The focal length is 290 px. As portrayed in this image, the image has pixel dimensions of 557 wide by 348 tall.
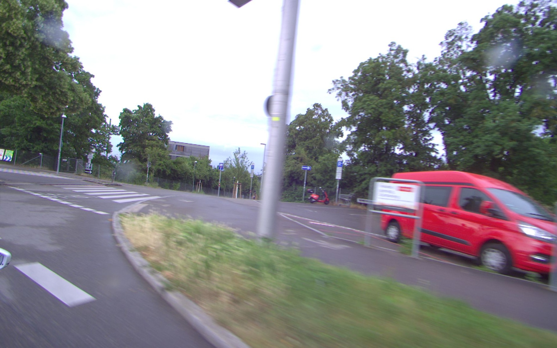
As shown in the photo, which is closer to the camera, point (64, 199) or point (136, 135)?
point (64, 199)

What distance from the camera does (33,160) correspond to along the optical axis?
2914 centimetres

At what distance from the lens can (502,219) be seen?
20.4 ft

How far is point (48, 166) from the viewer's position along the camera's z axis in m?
30.2

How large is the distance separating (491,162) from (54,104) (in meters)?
27.0

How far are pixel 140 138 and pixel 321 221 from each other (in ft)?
129

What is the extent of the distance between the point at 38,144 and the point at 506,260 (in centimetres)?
3786

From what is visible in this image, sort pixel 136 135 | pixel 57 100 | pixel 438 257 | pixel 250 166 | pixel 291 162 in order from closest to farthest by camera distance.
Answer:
pixel 438 257 → pixel 57 100 → pixel 291 162 → pixel 250 166 → pixel 136 135

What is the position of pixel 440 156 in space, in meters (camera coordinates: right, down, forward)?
(11.55, -1.74, 20.61)

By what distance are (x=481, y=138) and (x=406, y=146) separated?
436 cm

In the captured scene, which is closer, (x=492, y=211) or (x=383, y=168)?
(x=492, y=211)

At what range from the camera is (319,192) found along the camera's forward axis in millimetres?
24955

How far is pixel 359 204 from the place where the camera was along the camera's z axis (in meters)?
21.6

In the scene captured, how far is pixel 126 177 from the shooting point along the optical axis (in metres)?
40.4

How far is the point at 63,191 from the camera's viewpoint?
1261cm

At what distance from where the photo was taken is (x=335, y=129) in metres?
42.6

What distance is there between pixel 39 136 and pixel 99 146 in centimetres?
1327

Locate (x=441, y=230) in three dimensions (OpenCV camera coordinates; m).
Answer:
(4.30, 1.24, 7.61)

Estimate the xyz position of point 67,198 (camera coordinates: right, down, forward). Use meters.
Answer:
(-7.65, 0.57, 10.31)

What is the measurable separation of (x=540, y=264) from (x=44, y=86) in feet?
60.6

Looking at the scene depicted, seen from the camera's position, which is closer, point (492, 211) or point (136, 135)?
point (492, 211)

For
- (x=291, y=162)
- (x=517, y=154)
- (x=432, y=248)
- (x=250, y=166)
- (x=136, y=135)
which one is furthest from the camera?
(x=136, y=135)

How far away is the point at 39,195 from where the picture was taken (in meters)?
10.1
